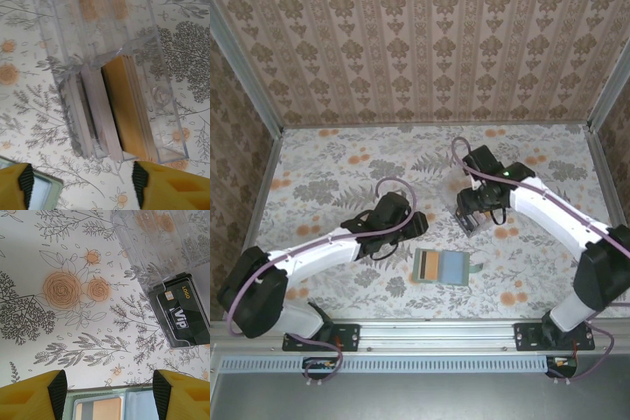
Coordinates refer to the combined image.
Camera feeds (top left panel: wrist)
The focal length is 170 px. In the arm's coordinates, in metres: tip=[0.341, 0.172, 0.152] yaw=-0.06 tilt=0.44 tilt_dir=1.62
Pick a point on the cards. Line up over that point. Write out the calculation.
Cards: pixel (125, 110)
Going straight down, the gripper lands at: (85, 139)
Gap right in the image ≈ 0.035 m
Gap up in the image ≈ 0.030 m
Image right, in the arm's axes = (cos(yaw), sin(yaw)) = (cos(-0.06), sin(-0.06)) = (0.998, -0.060)
Image up, in the arm's axes = (-sin(yaw), cos(yaw)) = (0.060, 0.998)
Move = gap right × image right + gap up × image up = 0.035 × (0.998, -0.060) + 0.030 × (0.060, 0.998) = (0.037, 0.028) m
New position = tip + move = (0.341, 0.172) + (0.037, 0.028) = (0.378, 0.200) m
Distance to move = √(0.037² + 0.028²) = 0.046 m
Already lined up (within 0.02 m)? 0.046 ≥ 0.02, so no
